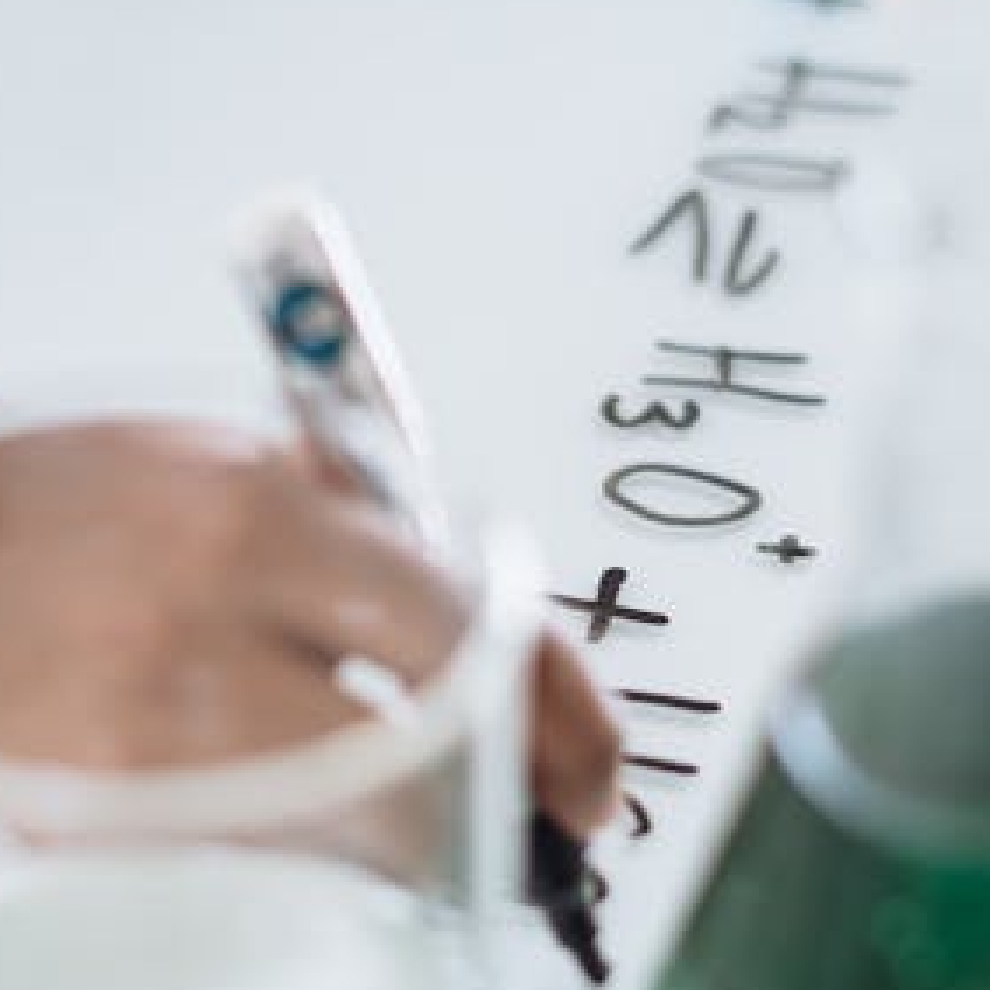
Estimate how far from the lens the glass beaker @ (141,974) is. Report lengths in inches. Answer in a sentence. The depth of the glass beaker @ (141,974) is 19.3 in.
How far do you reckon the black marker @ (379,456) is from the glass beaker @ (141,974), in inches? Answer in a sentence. The segment joining the black marker @ (379,456) and the glass beaker @ (141,974) has a length of 2.8 in.
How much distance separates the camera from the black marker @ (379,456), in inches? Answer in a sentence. The range from the camera to the black marker @ (379,456) is 20.9 in.
